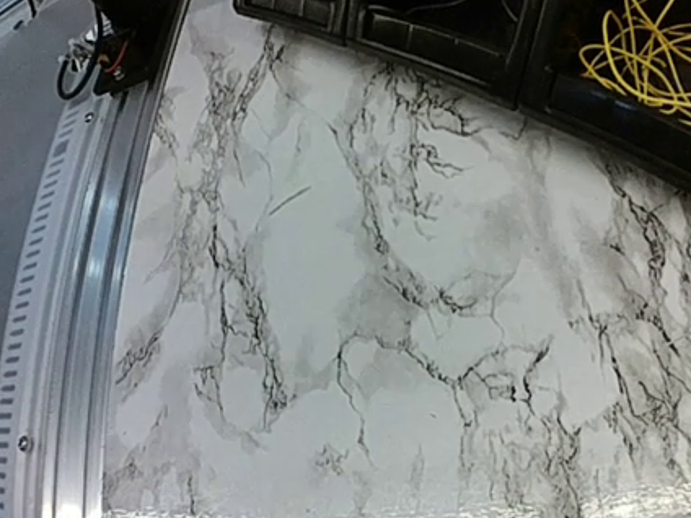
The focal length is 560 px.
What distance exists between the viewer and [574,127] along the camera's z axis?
0.799ft

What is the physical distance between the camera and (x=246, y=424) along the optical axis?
0.899 feet

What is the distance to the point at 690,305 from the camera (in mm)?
219

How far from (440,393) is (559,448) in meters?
0.059

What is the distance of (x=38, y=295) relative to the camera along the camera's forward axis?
1.243ft

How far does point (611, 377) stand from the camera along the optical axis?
0.220m

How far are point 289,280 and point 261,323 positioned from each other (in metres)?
0.027

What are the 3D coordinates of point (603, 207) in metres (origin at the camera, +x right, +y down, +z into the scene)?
(0.126, -0.026, 0.254)

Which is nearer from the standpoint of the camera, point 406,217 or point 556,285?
point 556,285

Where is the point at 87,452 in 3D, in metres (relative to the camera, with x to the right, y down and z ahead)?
(-0.158, 0.115, 0.304)

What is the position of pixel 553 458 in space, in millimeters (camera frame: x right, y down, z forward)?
(87, 84, 215)

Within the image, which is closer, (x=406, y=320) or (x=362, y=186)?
(x=406, y=320)

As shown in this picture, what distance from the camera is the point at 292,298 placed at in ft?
0.970

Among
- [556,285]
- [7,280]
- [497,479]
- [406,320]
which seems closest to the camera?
[497,479]

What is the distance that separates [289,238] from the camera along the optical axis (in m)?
0.313

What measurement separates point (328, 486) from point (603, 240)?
0.174 metres

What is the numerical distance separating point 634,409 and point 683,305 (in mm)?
53

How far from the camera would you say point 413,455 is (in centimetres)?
23.8

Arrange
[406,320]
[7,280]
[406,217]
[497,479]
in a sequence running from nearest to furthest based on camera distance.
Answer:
[497,479], [406,320], [406,217], [7,280]

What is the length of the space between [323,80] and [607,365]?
0.819 ft

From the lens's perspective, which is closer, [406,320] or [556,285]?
[556,285]

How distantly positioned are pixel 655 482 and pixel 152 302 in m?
0.289

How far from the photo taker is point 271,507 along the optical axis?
25.0 cm
